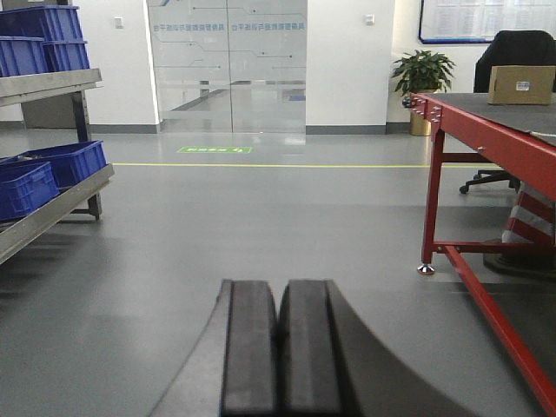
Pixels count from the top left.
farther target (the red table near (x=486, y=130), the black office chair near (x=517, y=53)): black office chair
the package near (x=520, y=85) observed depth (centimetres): 170.5
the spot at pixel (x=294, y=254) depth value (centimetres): 214.9
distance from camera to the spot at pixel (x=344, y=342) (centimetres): 8.6
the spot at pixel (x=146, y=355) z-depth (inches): 58.0
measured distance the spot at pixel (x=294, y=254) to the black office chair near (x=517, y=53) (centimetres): 207.4
